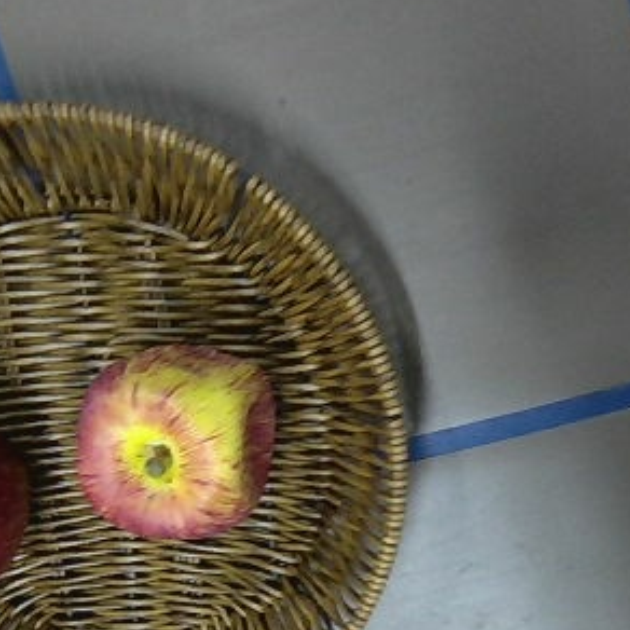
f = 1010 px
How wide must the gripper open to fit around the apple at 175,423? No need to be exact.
About 0.07 m
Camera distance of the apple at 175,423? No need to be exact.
About 0.33 m
